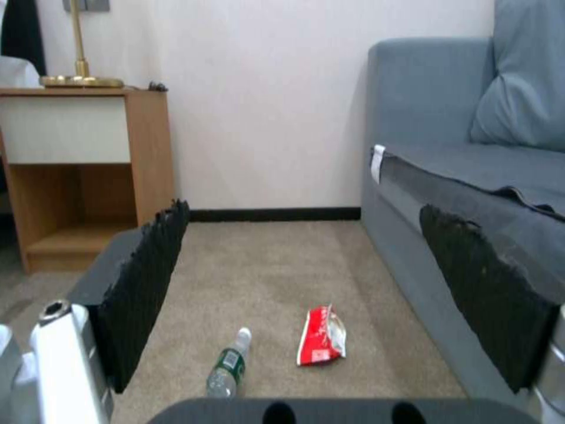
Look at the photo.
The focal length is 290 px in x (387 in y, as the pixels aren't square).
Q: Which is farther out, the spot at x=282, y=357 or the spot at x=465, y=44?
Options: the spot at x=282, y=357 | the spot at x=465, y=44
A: the spot at x=465, y=44
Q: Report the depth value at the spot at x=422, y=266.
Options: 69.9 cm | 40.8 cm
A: 69.9 cm
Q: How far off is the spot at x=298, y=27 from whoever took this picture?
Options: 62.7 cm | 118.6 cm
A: 118.6 cm
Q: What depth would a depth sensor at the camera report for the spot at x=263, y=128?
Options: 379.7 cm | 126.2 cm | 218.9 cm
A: 126.2 cm
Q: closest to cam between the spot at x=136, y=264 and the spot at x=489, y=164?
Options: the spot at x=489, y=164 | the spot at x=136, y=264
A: the spot at x=136, y=264
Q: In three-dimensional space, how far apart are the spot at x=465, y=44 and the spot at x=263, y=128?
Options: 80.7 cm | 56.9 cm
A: 80.7 cm
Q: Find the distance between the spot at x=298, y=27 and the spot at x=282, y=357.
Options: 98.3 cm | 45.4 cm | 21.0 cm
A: 98.3 cm
